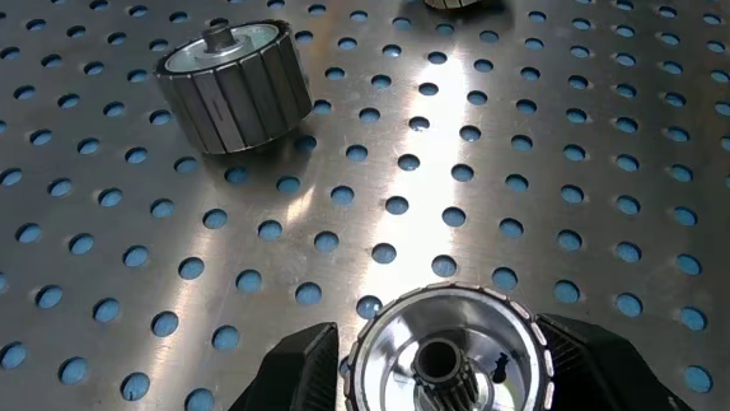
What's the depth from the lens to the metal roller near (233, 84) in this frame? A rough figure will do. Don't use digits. thirteen centimetres
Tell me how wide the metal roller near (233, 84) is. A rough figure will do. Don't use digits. four centimetres
